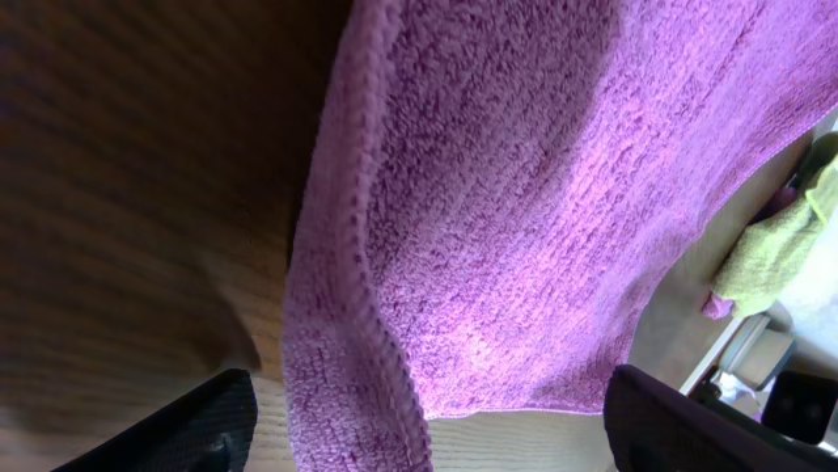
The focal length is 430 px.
Measured at the fingertips, my distance to the cloth at (547, 130) is 8 centimeters.
